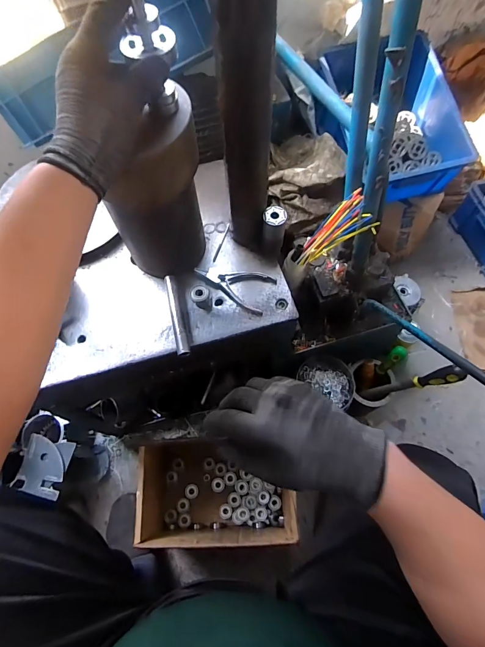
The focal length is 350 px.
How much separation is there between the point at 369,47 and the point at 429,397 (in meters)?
0.81

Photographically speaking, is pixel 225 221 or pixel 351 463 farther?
pixel 225 221

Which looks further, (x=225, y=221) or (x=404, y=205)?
(x=404, y=205)

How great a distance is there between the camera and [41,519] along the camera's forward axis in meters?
0.50

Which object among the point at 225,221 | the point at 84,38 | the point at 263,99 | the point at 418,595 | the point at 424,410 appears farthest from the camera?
the point at 424,410

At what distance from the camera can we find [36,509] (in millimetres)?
508

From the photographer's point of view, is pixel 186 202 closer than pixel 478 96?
Yes

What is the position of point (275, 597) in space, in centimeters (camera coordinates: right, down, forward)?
(4.2, 35.0, 44.7)

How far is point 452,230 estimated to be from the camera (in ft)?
3.86

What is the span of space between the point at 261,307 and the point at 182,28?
0.48 meters

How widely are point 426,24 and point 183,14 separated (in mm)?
829

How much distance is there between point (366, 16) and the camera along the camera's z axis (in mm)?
404

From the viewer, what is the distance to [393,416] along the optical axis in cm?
92.6

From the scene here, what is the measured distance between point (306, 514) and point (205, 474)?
10.04 inches

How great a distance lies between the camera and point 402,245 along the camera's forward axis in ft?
3.45

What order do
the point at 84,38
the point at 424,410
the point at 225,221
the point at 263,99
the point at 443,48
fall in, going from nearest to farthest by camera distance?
the point at 84,38, the point at 263,99, the point at 225,221, the point at 424,410, the point at 443,48

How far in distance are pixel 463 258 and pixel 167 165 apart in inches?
42.53

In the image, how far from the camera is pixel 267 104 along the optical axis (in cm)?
40.6

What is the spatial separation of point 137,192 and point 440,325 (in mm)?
954

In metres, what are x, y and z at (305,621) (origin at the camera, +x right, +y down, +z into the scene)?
(0.071, 0.340, 0.399)

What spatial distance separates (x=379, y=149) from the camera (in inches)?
18.11

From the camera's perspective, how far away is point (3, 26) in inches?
30.36

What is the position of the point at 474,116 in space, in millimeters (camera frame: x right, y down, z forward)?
(785, -700, 1184)
